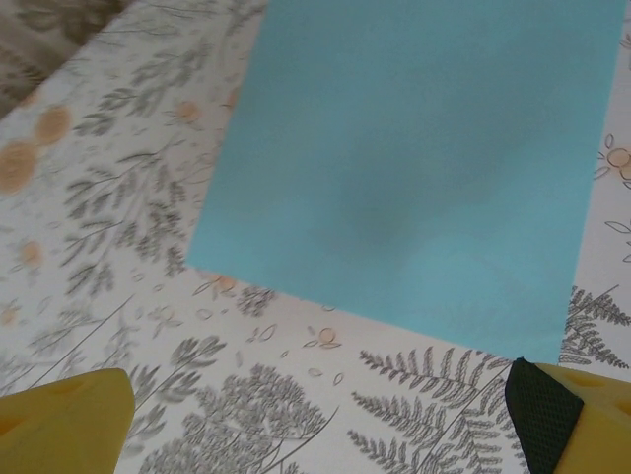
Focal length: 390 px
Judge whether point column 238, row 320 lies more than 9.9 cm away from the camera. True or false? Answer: true
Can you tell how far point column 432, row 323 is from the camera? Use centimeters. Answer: about 18.6 cm
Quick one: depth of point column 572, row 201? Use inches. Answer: about 7.1 in
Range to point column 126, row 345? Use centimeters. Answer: about 22.2 cm
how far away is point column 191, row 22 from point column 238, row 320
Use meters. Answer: about 0.198 m
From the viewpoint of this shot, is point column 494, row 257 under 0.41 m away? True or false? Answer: true
